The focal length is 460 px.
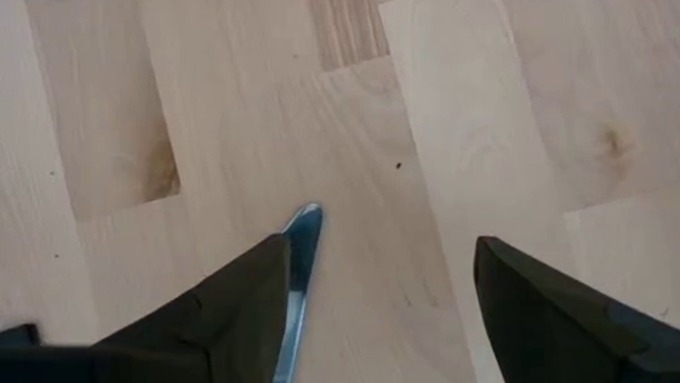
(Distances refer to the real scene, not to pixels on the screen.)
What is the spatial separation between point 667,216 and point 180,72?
0.194 m

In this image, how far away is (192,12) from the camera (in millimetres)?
180

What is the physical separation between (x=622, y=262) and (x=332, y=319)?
0.111m

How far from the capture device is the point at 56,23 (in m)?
0.184

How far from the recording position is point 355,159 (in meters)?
0.177

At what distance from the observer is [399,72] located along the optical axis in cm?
17.6

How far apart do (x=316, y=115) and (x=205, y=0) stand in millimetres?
64

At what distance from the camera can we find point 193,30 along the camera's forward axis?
180 mm

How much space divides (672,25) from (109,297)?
24.1 cm

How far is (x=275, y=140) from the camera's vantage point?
179 millimetres

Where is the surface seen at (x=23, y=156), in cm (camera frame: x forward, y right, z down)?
(18.5, -12.9, -1.4)

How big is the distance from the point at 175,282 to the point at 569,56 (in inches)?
6.90

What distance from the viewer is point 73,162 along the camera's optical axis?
184mm

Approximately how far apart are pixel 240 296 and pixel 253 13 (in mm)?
139

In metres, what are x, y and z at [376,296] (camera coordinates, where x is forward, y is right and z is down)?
(0.178, 0.014, 0.040)

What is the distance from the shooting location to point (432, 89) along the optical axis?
17.5cm

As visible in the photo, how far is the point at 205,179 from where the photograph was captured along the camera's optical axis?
0.181 meters

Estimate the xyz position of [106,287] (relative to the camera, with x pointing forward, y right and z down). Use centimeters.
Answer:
(18.4, -9.3, 3.8)
